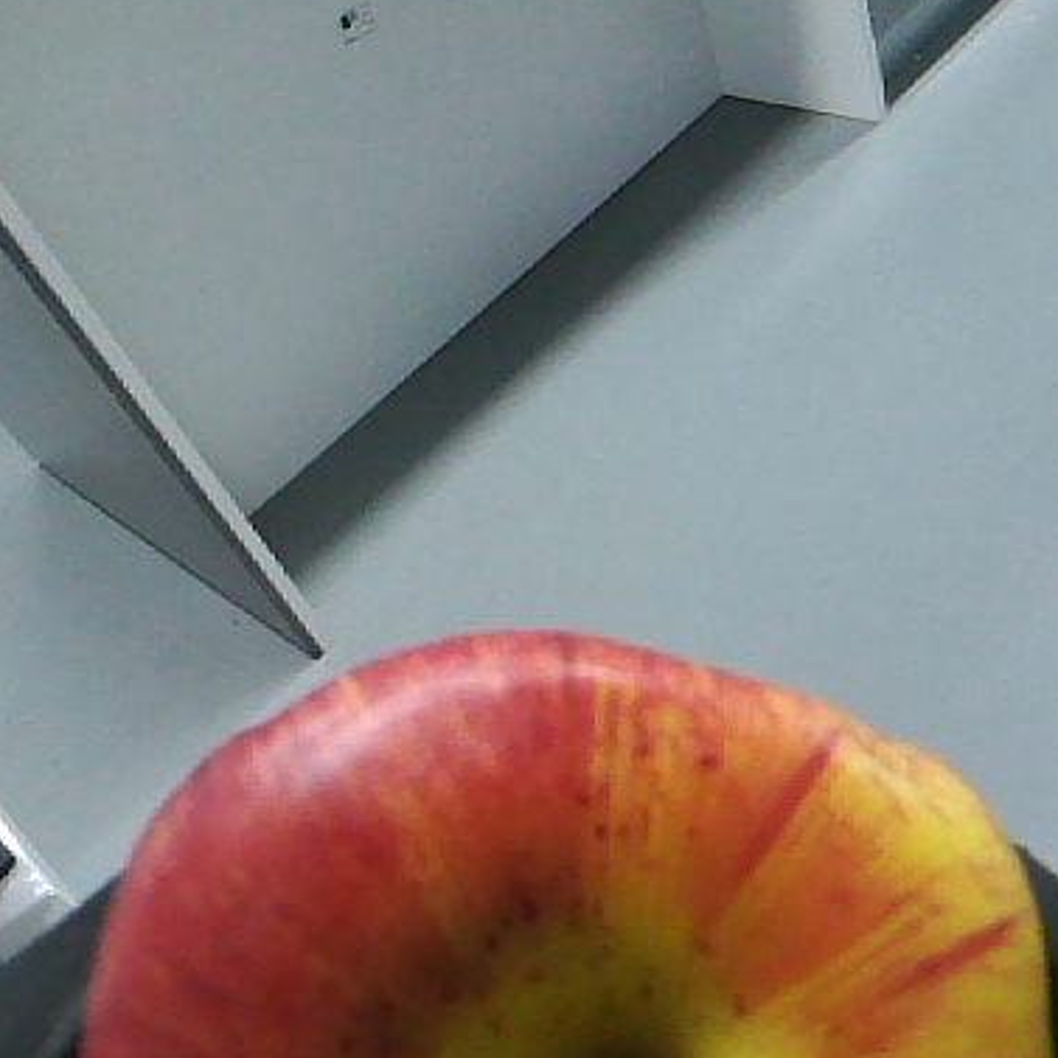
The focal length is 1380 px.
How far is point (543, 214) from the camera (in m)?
2.177
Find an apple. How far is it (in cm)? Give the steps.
Location: (557, 969)
Opposite edges: (96, 969), (1042, 969)
Size in the image = 1042 - 96 = 946 px
True size ~ 6.0 cm
Depth = focal length * true size / size in the image = 1380 * 6.0 / 946 = 8.8 cm
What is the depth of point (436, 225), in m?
2.044
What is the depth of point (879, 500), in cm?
161.4
